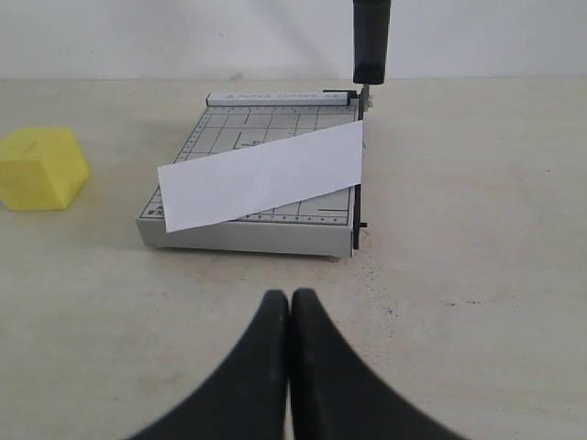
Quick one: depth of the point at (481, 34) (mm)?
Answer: It's 578 millimeters away.
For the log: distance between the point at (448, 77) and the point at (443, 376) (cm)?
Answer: The distance is about 45.3 centimeters.
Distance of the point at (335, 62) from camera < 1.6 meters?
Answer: yes
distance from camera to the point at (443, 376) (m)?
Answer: It's 0.283 meters away.
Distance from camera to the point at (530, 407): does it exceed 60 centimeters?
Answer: no
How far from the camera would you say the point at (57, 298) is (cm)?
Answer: The depth is 36.2 centimeters.
